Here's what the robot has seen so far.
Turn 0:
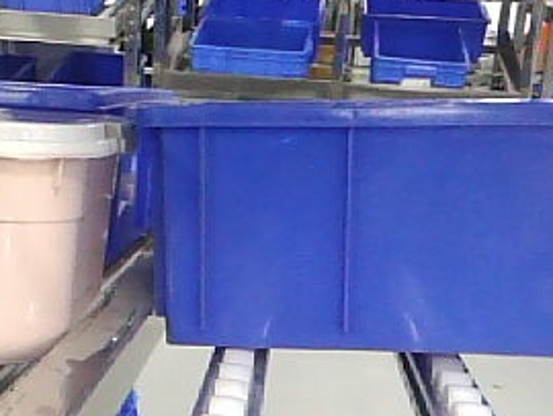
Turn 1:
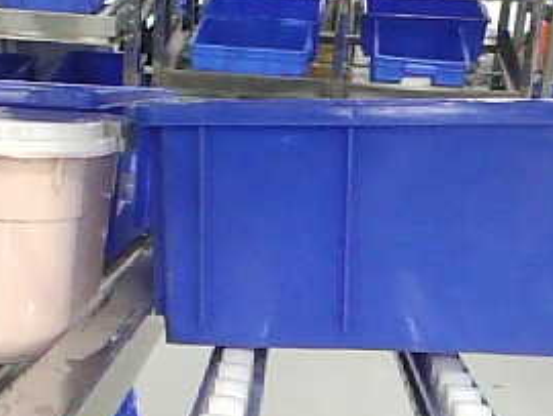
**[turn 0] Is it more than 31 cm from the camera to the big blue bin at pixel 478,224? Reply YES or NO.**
YES

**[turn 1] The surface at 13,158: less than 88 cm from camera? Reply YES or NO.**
YES

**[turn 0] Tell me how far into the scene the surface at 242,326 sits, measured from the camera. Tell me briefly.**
The camera is 71.1 cm from the surface at 242,326.

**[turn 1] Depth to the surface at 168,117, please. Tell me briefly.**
Estimated at 66.8 cm.

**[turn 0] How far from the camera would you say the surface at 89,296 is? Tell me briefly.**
Depth: 66.3 cm.

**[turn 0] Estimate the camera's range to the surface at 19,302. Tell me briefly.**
59.2 cm from the camera.

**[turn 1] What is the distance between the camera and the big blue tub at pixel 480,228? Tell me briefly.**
Around 68.7 cm.

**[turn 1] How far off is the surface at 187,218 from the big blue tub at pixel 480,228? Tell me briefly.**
I'd say 19.5 cm.

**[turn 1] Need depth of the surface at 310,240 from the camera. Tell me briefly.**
The camera is 69.3 cm from the surface at 310,240.

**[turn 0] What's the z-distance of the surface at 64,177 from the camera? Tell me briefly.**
Somewhere near 58.4 cm.

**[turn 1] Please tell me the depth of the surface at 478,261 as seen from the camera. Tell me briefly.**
Close to 69.2 cm.

